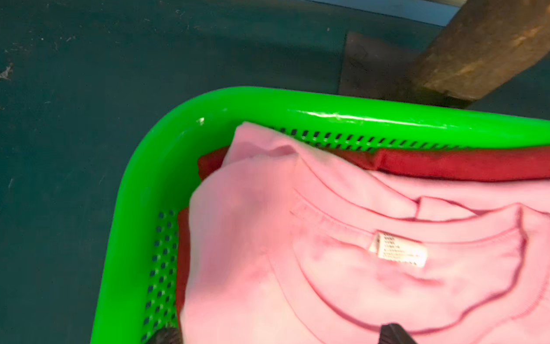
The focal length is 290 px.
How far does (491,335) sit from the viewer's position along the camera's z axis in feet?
0.640

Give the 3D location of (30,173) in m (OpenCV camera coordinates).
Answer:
(-0.202, 0.000, 0.248)

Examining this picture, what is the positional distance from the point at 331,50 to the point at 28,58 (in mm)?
289

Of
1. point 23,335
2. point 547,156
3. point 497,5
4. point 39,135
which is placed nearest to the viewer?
point 497,5

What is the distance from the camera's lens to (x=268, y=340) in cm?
17.1

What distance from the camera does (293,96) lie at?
17.7 cm

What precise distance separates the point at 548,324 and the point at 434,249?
8.3cm

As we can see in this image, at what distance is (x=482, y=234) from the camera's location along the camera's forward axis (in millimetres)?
198

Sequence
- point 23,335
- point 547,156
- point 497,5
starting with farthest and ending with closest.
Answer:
point 23,335 > point 547,156 > point 497,5

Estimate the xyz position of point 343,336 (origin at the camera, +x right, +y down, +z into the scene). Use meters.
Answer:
(0.042, 0.093, 0.184)

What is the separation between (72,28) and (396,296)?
352 mm

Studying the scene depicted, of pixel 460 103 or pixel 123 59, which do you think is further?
pixel 123 59

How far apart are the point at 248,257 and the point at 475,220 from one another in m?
0.154

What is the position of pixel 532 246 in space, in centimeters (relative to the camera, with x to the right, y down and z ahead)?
(17.4, 4.6, 19.5)

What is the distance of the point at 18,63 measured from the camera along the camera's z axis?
268 millimetres

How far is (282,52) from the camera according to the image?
0.959 feet

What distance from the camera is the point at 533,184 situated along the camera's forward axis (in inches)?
7.77

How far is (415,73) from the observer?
223 millimetres

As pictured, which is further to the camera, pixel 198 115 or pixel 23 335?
pixel 23 335

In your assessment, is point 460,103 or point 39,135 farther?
point 39,135

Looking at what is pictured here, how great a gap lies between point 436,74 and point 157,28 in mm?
255

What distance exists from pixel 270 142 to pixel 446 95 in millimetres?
132

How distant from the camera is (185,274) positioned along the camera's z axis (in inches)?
7.28
